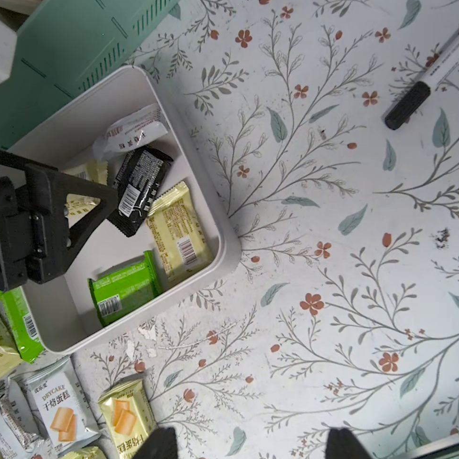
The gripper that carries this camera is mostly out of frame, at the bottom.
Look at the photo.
forward gap from the jaw tips along the gripper's pointing direction to the green packet at (123, 287) = 20 cm.
the storage box at (204, 185) target offset from the jaw tips = Left by 5 cm; up by 2 cm; forward by 22 cm.
the green packet at (123, 287) left-right relation to gripper = Left.
